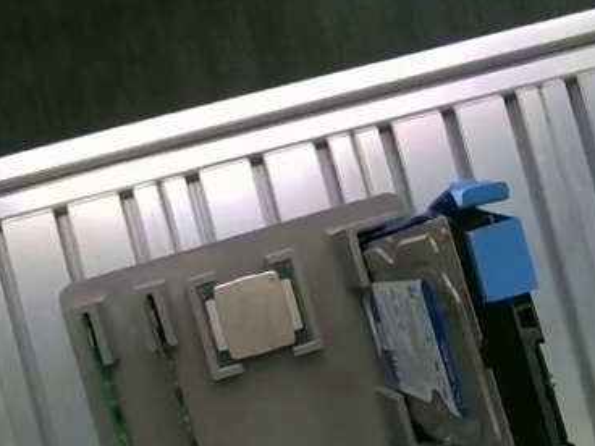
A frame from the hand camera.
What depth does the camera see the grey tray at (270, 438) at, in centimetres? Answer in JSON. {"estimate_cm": 35.6}
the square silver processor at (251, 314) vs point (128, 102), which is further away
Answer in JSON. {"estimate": "point (128, 102)"}
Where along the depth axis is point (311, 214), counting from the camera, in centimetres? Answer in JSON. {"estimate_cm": 37.7}
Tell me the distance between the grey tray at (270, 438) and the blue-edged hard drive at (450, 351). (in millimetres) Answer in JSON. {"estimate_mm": 144}
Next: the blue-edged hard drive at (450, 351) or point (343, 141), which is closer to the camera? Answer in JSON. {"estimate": "blue-edged hard drive at (450, 351)"}
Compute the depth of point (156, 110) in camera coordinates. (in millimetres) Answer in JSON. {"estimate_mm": 1221}
